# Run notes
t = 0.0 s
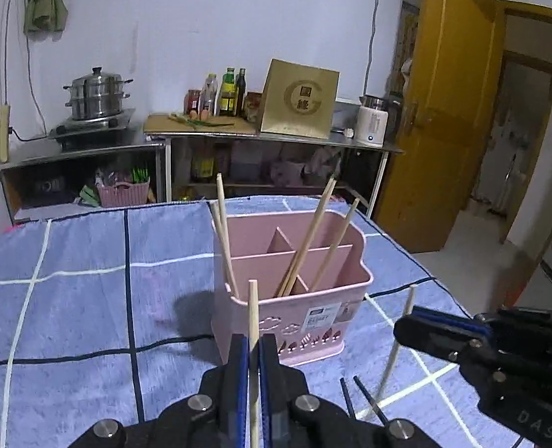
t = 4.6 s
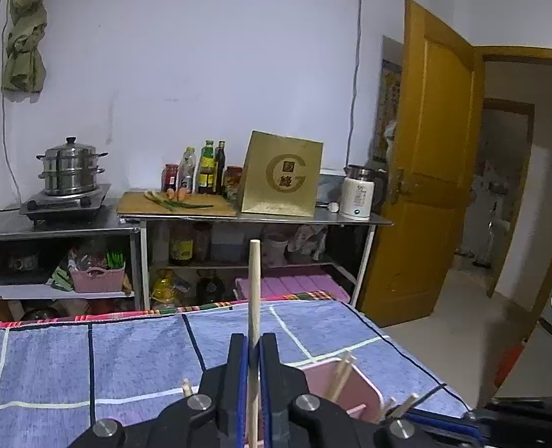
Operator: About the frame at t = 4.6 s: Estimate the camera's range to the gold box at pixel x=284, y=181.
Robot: 1.166 m
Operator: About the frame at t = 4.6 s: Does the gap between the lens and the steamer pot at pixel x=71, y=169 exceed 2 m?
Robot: No
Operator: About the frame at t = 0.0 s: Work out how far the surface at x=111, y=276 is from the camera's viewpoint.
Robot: 0.386 m
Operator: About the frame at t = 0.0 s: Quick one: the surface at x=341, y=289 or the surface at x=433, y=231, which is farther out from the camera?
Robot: The surface at x=433, y=231
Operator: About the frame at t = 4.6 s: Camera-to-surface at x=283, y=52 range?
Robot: 1.449 m
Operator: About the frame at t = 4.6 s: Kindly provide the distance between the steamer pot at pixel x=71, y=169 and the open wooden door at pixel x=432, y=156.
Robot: 1.750 m
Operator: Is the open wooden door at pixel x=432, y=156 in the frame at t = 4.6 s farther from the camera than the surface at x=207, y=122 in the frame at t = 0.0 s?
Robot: Yes
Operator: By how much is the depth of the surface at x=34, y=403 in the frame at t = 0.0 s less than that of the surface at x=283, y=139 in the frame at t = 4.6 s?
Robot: 0.914 m
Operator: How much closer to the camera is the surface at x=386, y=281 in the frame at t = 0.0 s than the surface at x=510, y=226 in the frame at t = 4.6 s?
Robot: 1.874 m
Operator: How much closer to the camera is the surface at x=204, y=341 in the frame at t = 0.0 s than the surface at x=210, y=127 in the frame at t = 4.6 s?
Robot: 1.118 m
